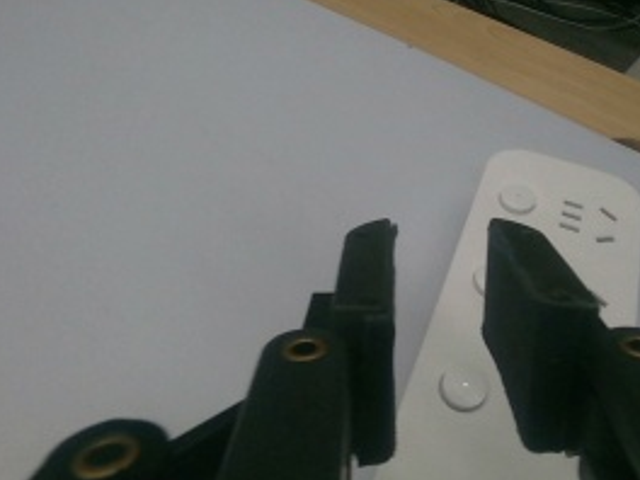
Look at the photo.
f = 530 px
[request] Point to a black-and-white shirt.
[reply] I don't see any black-and-white shirt in this image.
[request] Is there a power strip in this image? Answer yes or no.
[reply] yes
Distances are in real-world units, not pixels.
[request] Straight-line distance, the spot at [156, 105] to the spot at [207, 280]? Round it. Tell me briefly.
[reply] About 12 cm, straight-line.
